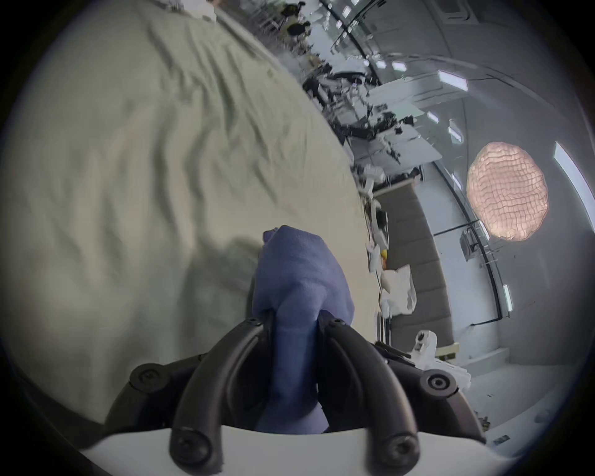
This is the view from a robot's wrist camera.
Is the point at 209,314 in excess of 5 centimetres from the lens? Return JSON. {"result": true}
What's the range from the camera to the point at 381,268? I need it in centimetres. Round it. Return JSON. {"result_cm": 87}
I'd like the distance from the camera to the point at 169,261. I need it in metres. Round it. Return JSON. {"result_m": 0.11}
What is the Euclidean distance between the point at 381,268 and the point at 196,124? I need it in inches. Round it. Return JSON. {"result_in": 38}
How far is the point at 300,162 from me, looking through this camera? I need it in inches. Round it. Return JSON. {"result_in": 14}
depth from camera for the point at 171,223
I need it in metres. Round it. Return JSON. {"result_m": 0.12}
